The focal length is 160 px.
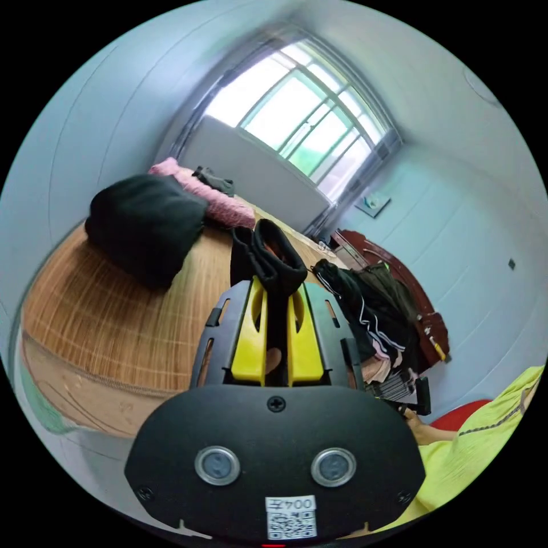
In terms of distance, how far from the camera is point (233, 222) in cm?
71.6

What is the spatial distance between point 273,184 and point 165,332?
2464 millimetres

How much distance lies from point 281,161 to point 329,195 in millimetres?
1136

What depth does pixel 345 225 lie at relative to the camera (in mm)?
2685

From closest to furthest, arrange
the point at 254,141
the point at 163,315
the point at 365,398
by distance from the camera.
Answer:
1. the point at 365,398
2. the point at 163,315
3. the point at 254,141

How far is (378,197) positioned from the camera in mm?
2201

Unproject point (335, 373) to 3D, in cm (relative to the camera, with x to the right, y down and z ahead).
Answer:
(2.6, 4.1, 6.1)

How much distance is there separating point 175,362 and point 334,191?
10.615 feet

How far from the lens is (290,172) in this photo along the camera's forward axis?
2123 mm

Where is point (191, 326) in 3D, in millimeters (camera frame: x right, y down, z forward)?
(-187, 107, 322)

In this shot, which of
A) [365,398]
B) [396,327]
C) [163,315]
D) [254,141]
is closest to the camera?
[365,398]

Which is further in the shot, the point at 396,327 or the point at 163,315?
the point at 396,327

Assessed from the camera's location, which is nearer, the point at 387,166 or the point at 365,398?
the point at 365,398

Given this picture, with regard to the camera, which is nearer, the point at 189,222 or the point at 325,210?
the point at 189,222

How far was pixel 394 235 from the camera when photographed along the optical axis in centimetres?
189.3

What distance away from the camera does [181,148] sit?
1.42 m

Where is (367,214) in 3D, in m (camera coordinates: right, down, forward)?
(1.554, -1.089, 2.345)

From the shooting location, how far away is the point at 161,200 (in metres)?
0.30

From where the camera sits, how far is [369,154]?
6.946ft

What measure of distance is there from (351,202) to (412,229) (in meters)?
1.32

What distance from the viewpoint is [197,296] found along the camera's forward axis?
0.39 m

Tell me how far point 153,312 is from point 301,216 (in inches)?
108.71

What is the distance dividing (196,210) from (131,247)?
21.0 cm
